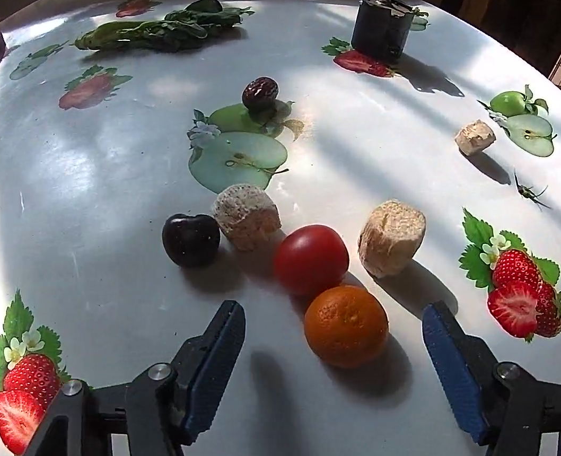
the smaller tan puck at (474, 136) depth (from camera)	19 cm
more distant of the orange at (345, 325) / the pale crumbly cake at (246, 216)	the pale crumbly cake
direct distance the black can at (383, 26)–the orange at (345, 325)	29 cm
